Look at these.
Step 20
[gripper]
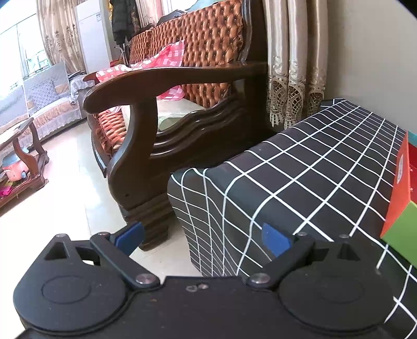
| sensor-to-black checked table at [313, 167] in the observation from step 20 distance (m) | 0.223 |
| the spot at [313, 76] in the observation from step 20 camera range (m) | 0.456 |
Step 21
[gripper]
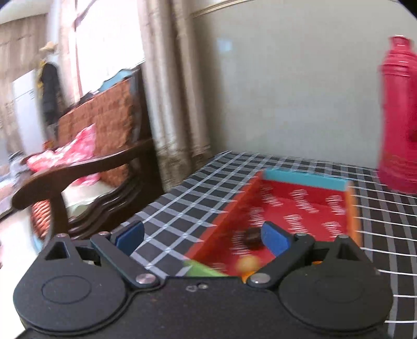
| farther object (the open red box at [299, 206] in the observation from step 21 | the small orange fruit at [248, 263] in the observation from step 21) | open red box |
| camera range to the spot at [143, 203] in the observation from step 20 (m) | 0.571 |
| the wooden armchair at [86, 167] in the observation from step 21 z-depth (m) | 0.507 |
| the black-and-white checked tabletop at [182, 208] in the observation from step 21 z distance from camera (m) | 0.365 |
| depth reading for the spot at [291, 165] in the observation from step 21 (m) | 0.482 |
